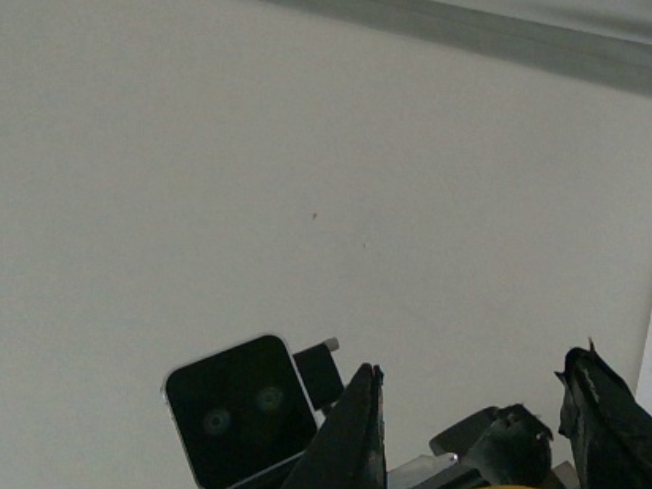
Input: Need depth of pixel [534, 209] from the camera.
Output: 756 mm
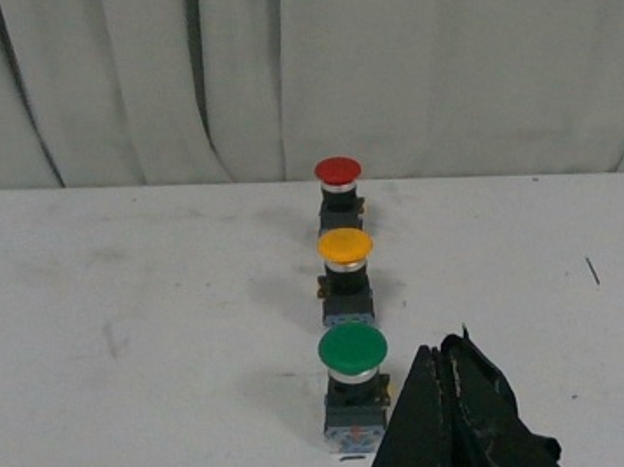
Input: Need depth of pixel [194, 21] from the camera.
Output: 606 mm
